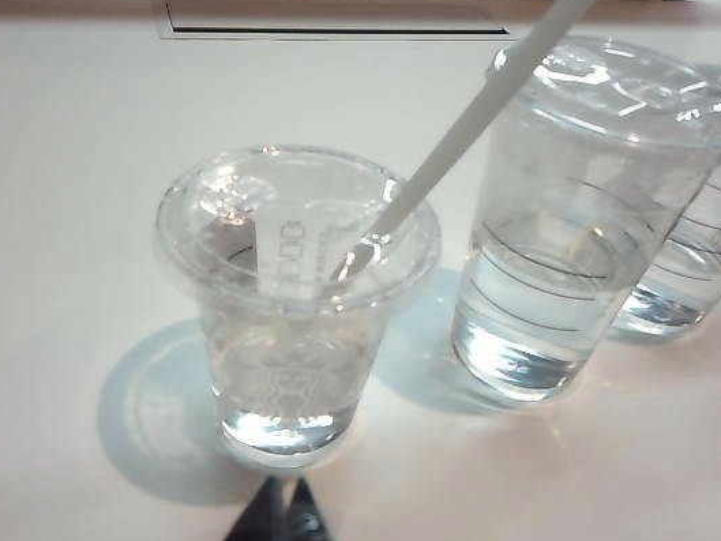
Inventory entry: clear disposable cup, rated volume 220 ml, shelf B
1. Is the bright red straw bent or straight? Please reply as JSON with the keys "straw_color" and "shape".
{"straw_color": "white, not bright red", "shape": "straight"}
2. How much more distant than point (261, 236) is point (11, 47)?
314mm
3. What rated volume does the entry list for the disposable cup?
220 ml
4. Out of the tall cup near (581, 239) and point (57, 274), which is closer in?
the tall cup near (581, 239)
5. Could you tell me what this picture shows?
It shows clear plastic cups holding clear liquid on a white surface, one with a white straw sticking out of it, and dark gripper tips at the bottom edge.
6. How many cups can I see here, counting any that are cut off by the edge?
There are three cups in view.
